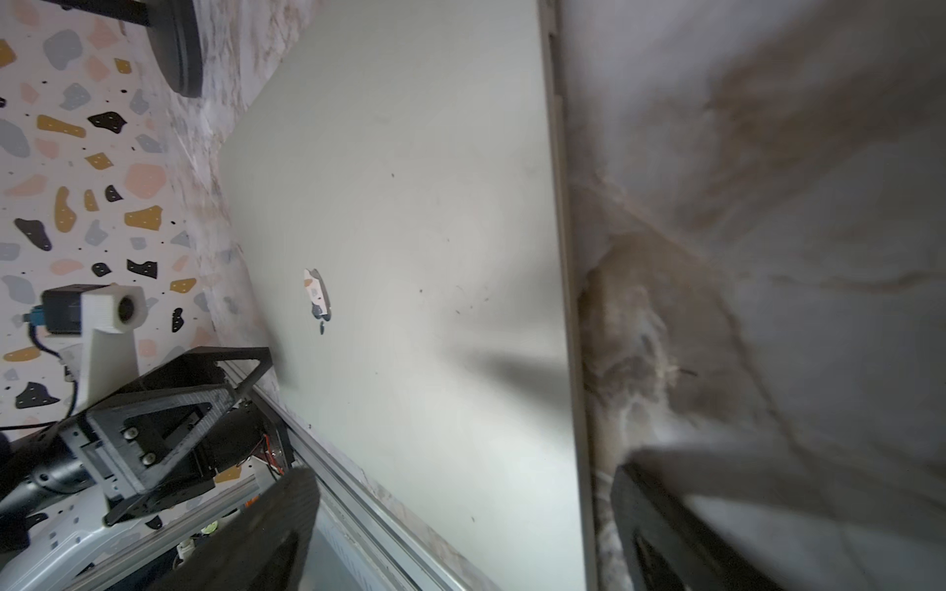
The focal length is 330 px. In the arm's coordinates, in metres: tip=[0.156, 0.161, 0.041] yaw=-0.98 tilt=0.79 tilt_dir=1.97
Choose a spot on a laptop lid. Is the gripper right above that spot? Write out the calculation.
Laptop lid: pixel (410, 204)
Spot straight below the gripper: (522, 436)
Gap right in the image ≈ -0.052 m
Gap up in the image ≈ 0.068 m
Image right, in the arm's axes = (cos(yaw), sin(yaw)) = (cos(-0.98), sin(-0.98)) = (0.557, -0.830)
Image up, in the arm's axes = (-sin(yaw), cos(yaw)) = (0.830, 0.557)
Move = gap right · image right + gap up · image up = -0.052 · (0.557, -0.830) + 0.068 · (0.830, 0.557) = (0.027, 0.081) m
Goal = tip + move = (0.156, 0.161) + (0.027, 0.081) = (0.183, 0.242) m
Length of the move = √(0.027² + 0.081²) = 0.085 m
Lined up (within 0.02 m)? 0.085 ≥ 0.02, so no
